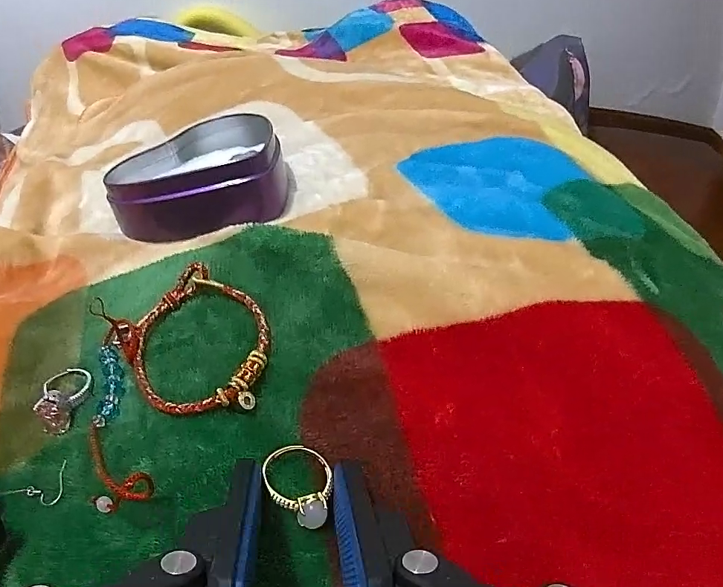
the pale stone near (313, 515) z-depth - 107 mm
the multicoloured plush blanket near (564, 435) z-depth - 117 mm
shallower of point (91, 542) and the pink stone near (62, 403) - Point (91, 542)
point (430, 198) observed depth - 212 mm
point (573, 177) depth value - 228 mm
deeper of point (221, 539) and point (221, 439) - Point (221, 439)
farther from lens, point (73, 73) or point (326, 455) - Point (73, 73)
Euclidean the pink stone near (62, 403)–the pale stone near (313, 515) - 106 mm
